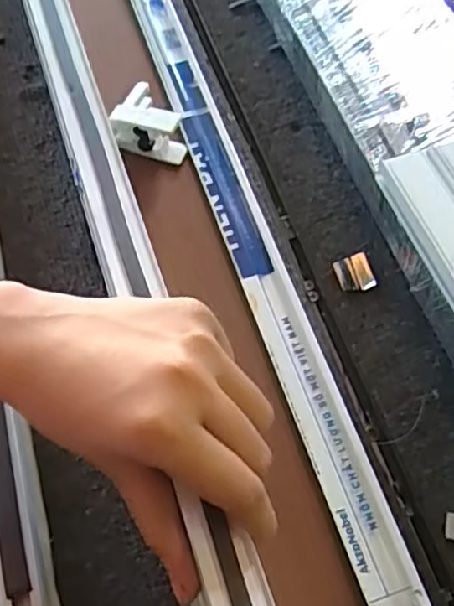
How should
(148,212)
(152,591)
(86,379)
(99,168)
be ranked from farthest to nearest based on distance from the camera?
(148,212), (99,168), (152,591), (86,379)

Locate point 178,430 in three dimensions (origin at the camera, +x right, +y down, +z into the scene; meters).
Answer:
(-0.016, 0.043, 0.209)

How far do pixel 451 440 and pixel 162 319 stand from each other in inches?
6.94

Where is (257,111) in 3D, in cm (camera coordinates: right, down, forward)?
(2.1, -12.7, 44.4)

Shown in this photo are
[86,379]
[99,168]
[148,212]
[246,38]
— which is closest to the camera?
[86,379]

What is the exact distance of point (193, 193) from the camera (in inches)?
15.12

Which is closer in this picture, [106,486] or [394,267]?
[106,486]

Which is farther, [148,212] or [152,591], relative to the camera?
[148,212]

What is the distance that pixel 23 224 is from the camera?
412mm

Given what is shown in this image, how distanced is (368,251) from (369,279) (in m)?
0.021

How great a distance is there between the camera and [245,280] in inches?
13.70

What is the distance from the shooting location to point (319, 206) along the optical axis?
40.3 cm

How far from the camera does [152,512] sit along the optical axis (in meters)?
0.239

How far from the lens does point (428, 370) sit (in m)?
0.344

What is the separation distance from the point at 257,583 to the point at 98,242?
0.676 ft

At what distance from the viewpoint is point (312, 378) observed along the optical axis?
319 mm

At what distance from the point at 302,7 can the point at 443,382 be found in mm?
250

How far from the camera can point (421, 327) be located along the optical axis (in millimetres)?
358

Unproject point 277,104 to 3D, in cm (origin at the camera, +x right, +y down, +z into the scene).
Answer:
(3.4, -13.2, 44.7)

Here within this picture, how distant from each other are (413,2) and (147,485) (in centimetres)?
34.1

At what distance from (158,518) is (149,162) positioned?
0.763 feet

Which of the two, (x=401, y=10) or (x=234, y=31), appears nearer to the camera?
(x=401, y=10)

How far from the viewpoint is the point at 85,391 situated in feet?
0.734
